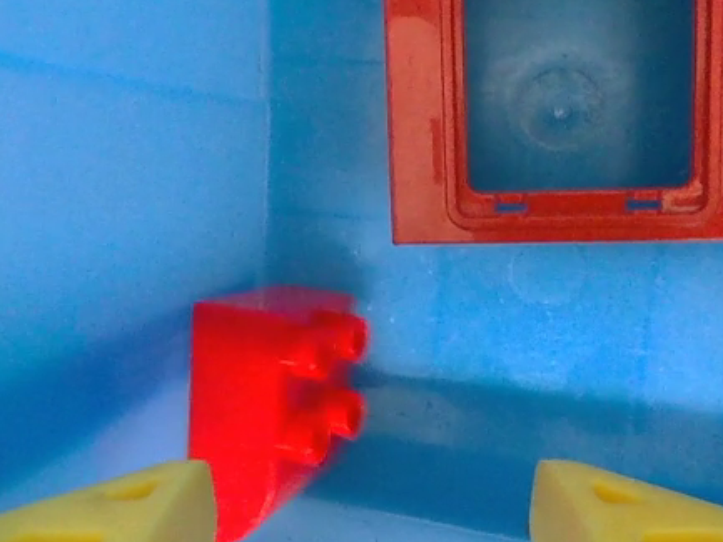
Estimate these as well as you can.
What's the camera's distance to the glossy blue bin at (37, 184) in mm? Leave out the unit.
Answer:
81
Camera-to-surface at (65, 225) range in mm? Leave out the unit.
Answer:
87
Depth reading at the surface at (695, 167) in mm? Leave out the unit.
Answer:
97
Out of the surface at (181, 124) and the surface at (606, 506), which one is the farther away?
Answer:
surface at (181, 124)
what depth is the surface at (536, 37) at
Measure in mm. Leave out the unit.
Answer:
126
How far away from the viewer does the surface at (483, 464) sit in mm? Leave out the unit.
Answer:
146
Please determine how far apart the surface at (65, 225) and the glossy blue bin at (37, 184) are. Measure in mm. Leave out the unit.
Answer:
8
